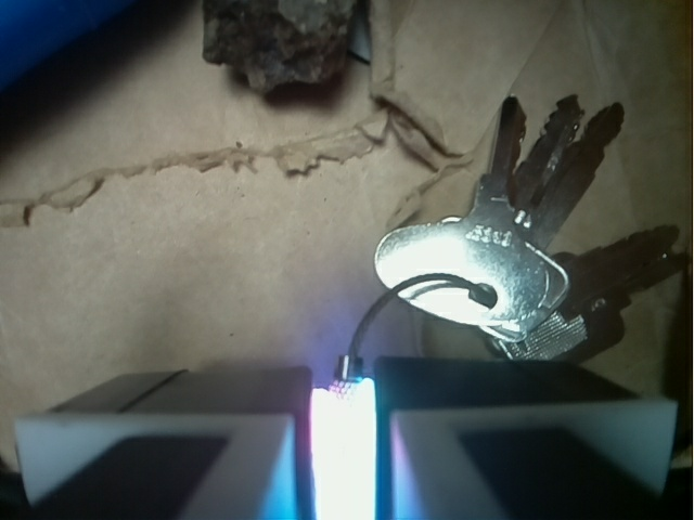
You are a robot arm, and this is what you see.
Estimate the camera's range to point 398,146. [millimetres] Answer: 76
Depth estimate for point 206,178, please. [millimetres] Answer: 73
What is the depth value of point 517,333? [millimetres] Answer: 68
Would point 217,289 be more than 100mm from the camera in this shot? Answer: Nope
How far does point 611,91 lie from the point of view of this shot? [millimetres] Answer: 76
Tell me how far into the scene point 574,327 sits, measured from the camera. [millimetres] Answer: 69
how far point 574,327 from point 518,21
[millimetres] Answer: 68
Range to point 518,21? [millimetres] Answer: 75
